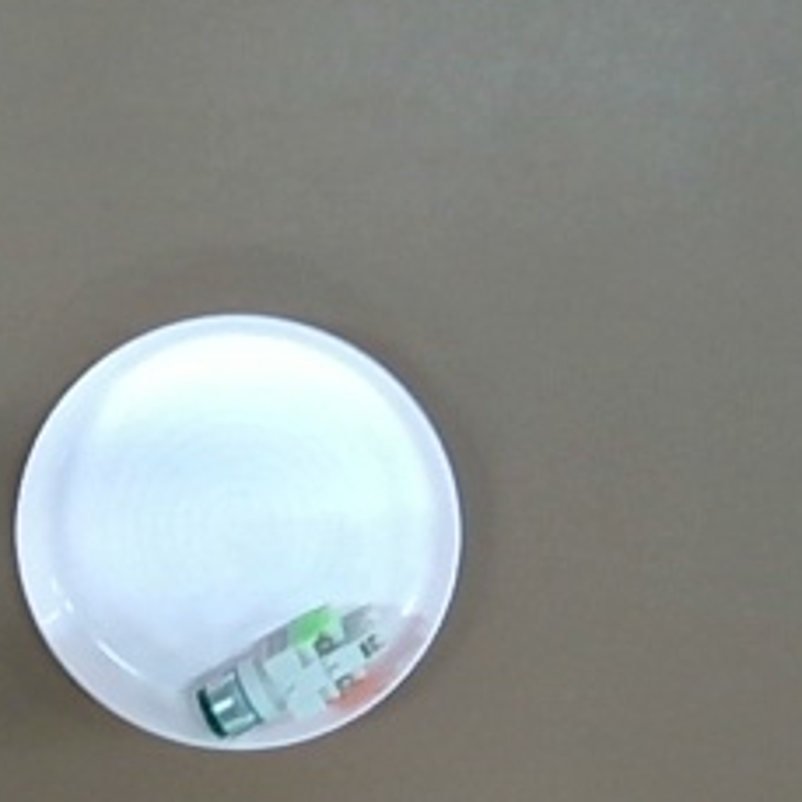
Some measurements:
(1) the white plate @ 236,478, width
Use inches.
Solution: 7.3 in
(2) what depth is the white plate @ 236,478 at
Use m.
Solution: 0.575 m
